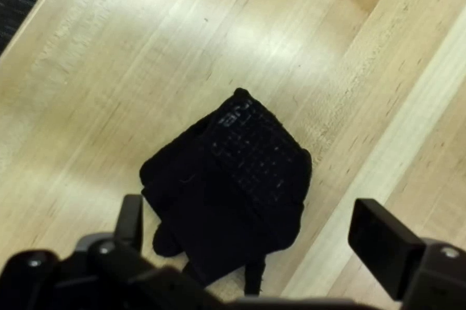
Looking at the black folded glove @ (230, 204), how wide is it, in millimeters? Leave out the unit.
102
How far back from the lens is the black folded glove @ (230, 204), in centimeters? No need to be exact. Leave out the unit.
24
